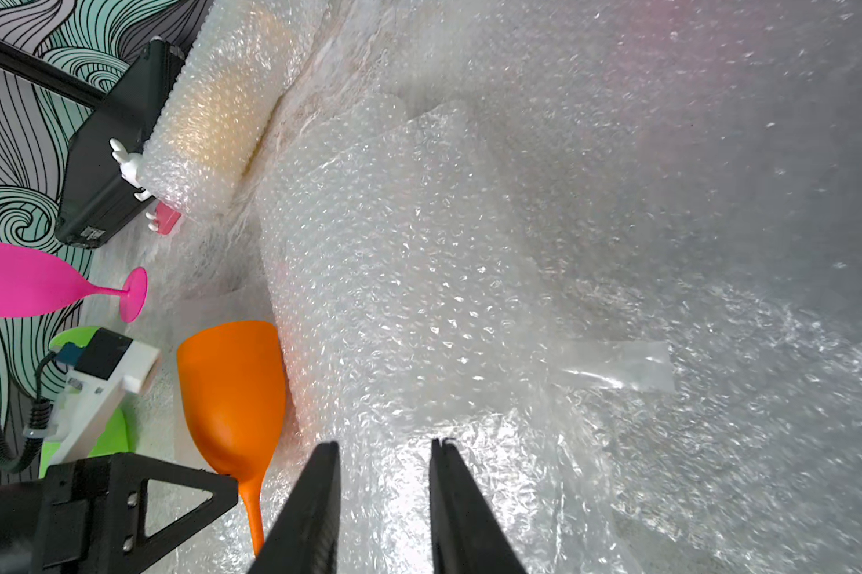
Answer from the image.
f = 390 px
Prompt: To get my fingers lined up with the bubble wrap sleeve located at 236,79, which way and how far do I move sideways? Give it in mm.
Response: For the fingers to line up with the bubble wrap sleeve located at 236,79, the hand should shift 154 mm left.

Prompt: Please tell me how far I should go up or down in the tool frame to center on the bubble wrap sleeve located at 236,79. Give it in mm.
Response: In the end effector frame, the vertical misalignment between the approach axis and the bubble wrap sleeve located at 236,79 is 48 mm up.

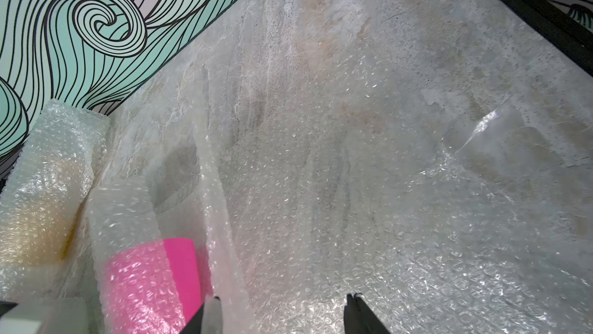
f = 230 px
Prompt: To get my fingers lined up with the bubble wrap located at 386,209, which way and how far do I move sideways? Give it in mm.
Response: For the fingers to line up with the bubble wrap located at 386,209, the hand should shift 98 mm right.

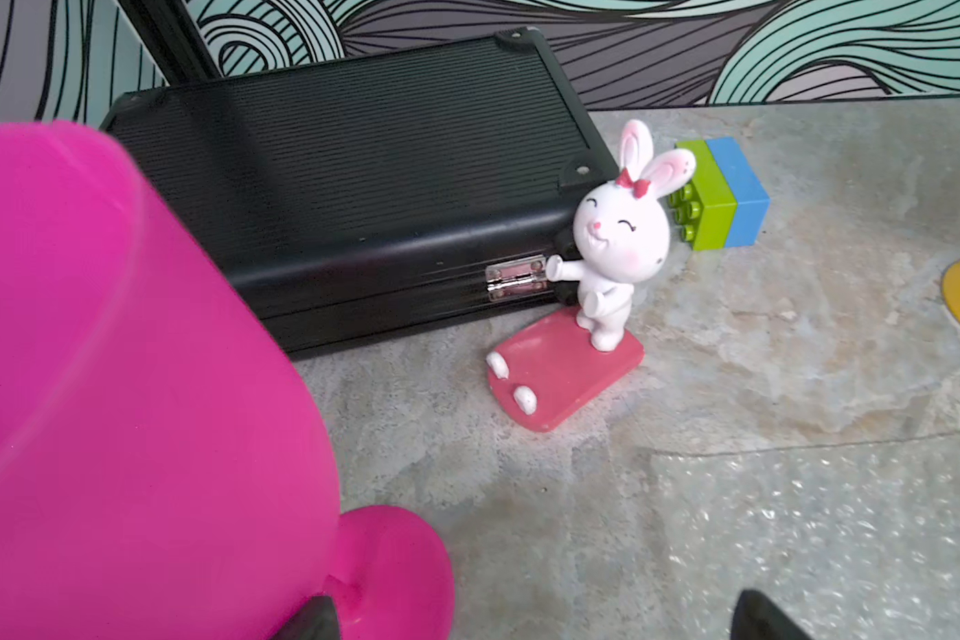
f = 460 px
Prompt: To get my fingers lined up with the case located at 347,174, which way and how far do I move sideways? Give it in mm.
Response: For the fingers to line up with the case located at 347,174, the hand should shift 99 mm left.

